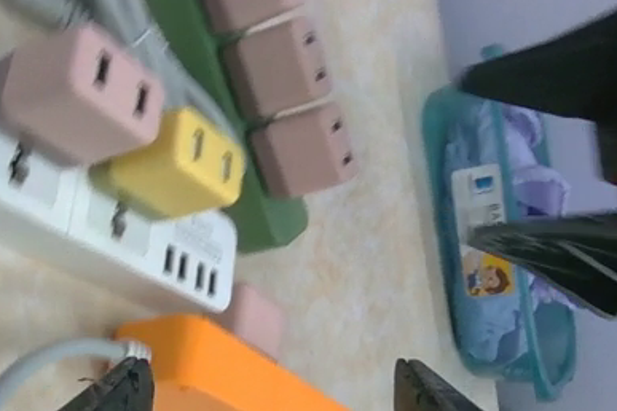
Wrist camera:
Query: In the camera image, which one lacks the other on its left side: the pink plug at (74, 96) or the orange socket strip?
Result: the pink plug
Query: If the pink plug at (74, 96) slid into the yellow plug at (177, 179), which way would the yellow plug at (177, 179) get knocked from the camera's view, left or right?
Result: right
